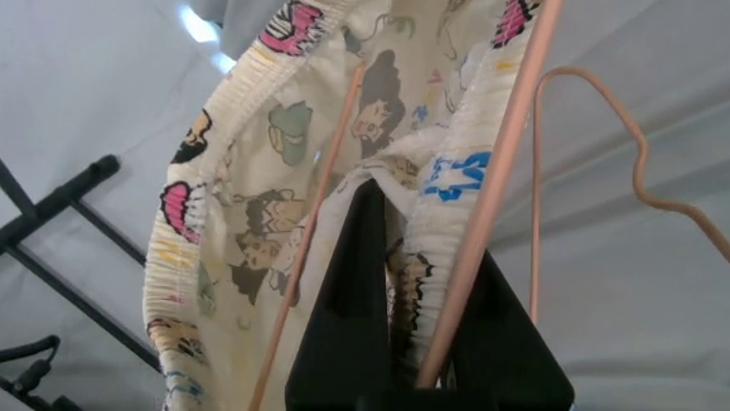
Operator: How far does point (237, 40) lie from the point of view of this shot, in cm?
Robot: 111.8 cm
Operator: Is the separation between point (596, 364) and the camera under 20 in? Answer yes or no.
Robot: No
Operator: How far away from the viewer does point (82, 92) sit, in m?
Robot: 0.980 m
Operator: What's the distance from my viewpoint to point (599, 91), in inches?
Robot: 27.6 in
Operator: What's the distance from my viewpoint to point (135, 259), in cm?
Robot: 93.3 cm
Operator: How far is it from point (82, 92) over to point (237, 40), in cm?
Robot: 40.4 cm
